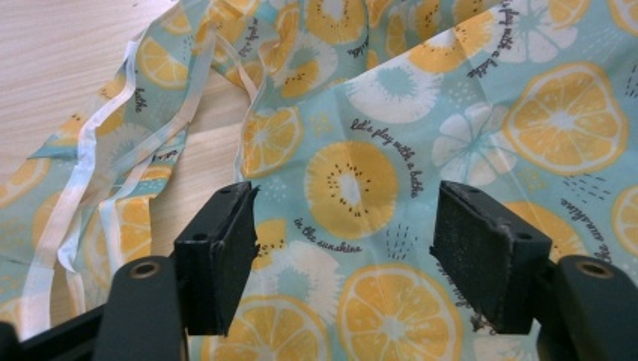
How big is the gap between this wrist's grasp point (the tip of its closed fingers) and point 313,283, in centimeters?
5.8

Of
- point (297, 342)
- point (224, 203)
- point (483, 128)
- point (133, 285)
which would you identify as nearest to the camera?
point (133, 285)

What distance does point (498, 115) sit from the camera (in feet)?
0.590

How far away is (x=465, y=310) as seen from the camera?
0.477ft

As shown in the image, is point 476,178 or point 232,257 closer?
point 232,257

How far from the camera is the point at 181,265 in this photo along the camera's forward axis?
0.069 m

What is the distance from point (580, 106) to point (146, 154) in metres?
0.244

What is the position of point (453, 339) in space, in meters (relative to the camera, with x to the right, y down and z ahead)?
(0.059, 0.070, 0.143)

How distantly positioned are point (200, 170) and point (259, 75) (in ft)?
0.236

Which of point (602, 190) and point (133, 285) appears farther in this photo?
point (602, 190)

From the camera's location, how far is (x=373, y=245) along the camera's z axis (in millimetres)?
165

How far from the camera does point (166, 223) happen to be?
0.165m

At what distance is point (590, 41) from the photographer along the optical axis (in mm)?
176

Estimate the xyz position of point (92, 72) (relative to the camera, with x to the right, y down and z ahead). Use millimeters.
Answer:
(-153, -73, 218)

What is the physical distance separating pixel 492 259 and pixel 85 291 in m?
0.163

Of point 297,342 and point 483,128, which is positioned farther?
point 483,128

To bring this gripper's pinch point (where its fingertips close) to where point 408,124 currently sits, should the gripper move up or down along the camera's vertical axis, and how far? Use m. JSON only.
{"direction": "up", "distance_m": 0.038}

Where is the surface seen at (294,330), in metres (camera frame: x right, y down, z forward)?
(-0.011, 0.065, 0.142)

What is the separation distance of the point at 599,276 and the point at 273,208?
134mm

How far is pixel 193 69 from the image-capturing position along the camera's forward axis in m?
0.196

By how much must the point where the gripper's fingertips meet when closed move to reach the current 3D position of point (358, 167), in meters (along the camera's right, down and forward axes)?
(0.012, -0.014, 0.063)

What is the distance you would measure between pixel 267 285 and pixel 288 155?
0.230 feet

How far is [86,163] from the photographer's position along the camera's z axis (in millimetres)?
157

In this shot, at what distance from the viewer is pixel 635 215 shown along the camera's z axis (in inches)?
6.12

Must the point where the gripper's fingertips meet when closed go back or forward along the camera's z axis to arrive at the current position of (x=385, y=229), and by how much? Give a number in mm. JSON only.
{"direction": "forward", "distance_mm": 56}

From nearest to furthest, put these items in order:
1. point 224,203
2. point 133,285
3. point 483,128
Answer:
point 133,285
point 224,203
point 483,128
